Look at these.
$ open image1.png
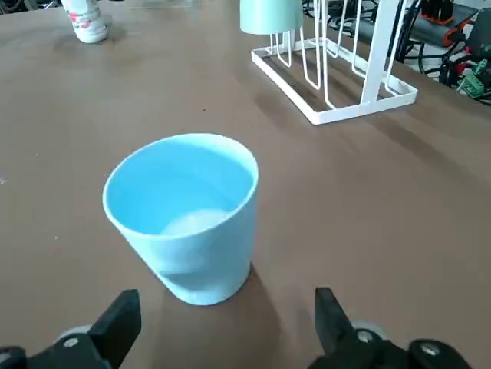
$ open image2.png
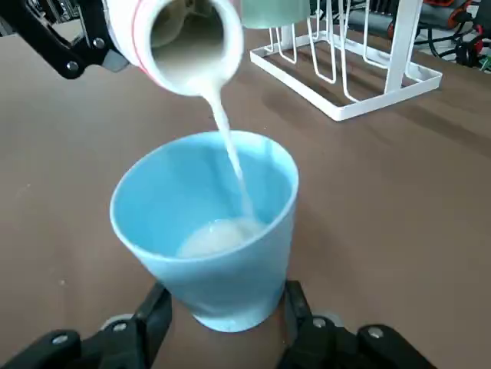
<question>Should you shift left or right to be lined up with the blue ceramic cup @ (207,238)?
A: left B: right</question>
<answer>A</answer>
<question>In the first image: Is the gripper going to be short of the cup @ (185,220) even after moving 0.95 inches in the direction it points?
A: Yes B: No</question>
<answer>A</answer>
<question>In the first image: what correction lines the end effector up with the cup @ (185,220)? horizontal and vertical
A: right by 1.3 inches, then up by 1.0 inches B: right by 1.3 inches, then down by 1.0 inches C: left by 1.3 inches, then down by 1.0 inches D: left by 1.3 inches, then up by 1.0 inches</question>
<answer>D</answer>
